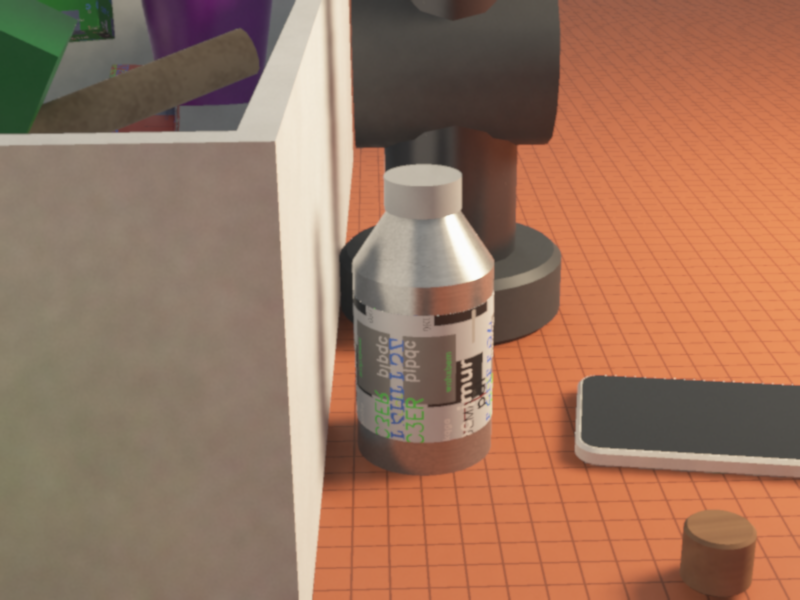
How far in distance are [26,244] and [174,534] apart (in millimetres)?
94

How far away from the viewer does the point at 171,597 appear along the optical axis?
366mm

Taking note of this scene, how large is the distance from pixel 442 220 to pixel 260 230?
158 millimetres

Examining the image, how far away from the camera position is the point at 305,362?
0.408m

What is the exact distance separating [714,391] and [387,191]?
0.585 ft

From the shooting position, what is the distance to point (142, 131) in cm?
73.3

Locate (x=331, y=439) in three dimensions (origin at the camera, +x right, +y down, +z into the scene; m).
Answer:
(-0.029, 0.059, 0.525)

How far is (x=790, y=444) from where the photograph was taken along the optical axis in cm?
49.9

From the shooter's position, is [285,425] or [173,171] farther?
[285,425]

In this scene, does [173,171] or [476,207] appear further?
[476,207]

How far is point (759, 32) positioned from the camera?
1419 mm

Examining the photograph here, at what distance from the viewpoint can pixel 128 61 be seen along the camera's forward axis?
89.5 cm

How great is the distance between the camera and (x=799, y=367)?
58.5cm

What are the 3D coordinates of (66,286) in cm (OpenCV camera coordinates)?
(-8.8, -0.4, 32.9)

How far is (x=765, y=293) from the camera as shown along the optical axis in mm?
673

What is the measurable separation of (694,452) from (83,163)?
11.09 inches
